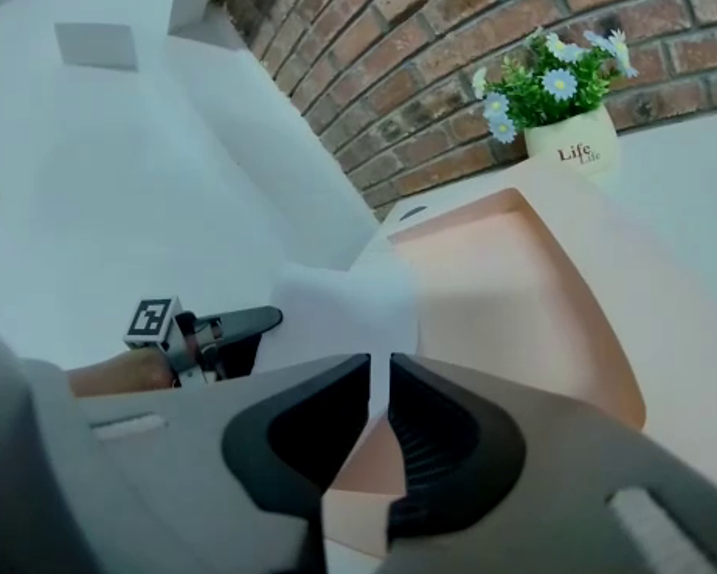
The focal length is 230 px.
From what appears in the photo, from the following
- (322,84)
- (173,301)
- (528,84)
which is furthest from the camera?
(322,84)

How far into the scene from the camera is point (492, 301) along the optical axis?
0.659 ft

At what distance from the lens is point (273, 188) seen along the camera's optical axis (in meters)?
0.464

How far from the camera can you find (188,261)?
1.518 ft

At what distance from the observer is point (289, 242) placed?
19.79 inches

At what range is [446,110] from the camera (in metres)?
0.297

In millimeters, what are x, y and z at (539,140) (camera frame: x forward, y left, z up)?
(195, -215, 166)

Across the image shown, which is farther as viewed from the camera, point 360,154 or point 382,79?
point 360,154

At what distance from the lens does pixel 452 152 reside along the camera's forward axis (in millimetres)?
353

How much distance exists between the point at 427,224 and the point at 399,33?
1.014ft

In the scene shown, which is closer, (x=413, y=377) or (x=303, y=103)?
(x=413, y=377)

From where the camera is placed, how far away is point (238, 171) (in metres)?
0.419

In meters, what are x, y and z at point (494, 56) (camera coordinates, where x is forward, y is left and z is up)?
(0.193, -0.183, 0.309)

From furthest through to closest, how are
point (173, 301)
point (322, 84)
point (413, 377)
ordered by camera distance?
point (322, 84)
point (173, 301)
point (413, 377)

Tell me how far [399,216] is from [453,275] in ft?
0.795

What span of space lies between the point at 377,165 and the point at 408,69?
0.703 feet

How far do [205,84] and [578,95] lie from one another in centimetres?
63.9

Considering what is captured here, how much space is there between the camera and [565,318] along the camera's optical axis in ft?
0.470

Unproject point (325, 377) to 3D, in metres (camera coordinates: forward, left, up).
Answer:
(0.089, 0.013, -0.035)

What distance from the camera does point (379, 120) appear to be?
1.226 feet

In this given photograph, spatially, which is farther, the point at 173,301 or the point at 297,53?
the point at 297,53

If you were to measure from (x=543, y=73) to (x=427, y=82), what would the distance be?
0.619ft

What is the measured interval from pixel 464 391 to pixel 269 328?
0.861 ft
